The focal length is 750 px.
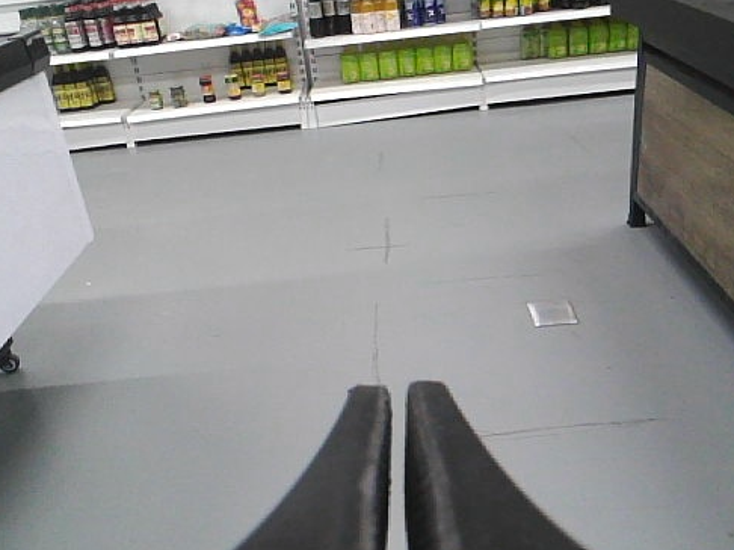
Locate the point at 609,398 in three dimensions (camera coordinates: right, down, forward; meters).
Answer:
(0.529, 0.270, 1.635)

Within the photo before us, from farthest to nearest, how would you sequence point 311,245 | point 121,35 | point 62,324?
point 121,35
point 311,245
point 62,324

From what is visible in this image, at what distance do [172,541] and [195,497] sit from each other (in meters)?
0.110

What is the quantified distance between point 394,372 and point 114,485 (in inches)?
26.15

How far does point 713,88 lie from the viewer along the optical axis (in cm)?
161.5

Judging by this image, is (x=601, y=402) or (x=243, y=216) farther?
(x=243, y=216)

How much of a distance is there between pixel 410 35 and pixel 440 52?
0.221 metres

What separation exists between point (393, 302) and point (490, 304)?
27.5 centimetres

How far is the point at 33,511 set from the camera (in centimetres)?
154.6

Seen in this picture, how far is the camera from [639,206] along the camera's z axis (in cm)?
230.2

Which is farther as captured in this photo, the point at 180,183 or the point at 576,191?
the point at 180,183

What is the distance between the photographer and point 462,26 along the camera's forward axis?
3.760m

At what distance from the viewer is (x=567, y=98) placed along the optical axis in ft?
12.609

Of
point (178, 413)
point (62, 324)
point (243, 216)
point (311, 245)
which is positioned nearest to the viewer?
point (178, 413)

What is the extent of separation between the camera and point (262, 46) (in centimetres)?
402.2

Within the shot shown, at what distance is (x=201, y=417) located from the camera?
1.752 m

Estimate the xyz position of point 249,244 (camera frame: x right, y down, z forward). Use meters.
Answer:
(-0.410, -0.109, 2.625)

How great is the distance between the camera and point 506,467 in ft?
4.862

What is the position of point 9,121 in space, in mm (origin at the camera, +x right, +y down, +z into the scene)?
(-735, -317, 1568)

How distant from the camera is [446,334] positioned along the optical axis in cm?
194.7

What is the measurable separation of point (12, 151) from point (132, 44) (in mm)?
2511

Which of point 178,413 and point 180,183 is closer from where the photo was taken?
point 178,413

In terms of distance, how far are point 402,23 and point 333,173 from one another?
1.120 metres
